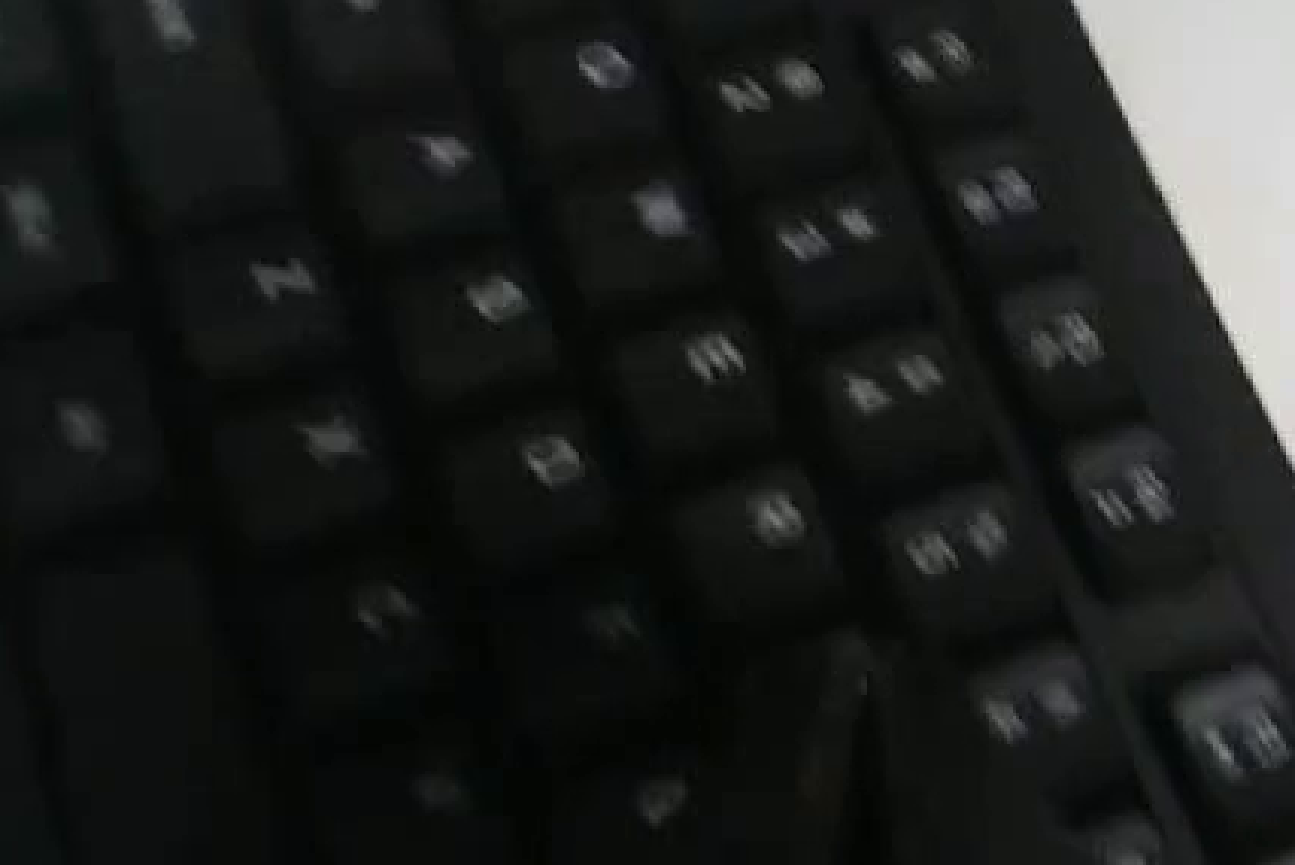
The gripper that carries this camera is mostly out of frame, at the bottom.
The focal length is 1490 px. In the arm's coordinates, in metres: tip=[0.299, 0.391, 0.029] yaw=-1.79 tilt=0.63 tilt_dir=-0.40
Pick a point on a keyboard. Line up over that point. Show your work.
Keyboard: pixel (517, 262)
Spot straight below the gripper: (822, 831)
Error right in the picture ≈ -0.032 m
Error up in the picture ≈ 0.056 m
Picture right, in the arm's axes = (cos(yaw), sin(yaw)) = (cos(-1.79), sin(-1.79)) = (-0.217, -0.976)
Picture up, in the arm's axes = (-sin(yaw), cos(yaw)) = (0.976, -0.217)
Move = error right × picture right + error up × picture up = -0.032 × (-0.217, -0.976) + 0.056 × (0.976, -0.217) = (0.062, 0.019) m
New position = tip + move = (0.299, 0.391) + (0.062, 0.019) = (0.361, 0.410) m
Distance to move = √(0.062² + 0.019²) = 0.065 m
Lined up already (within 0.02 m)? 0.065 ≥ 0.02, so no
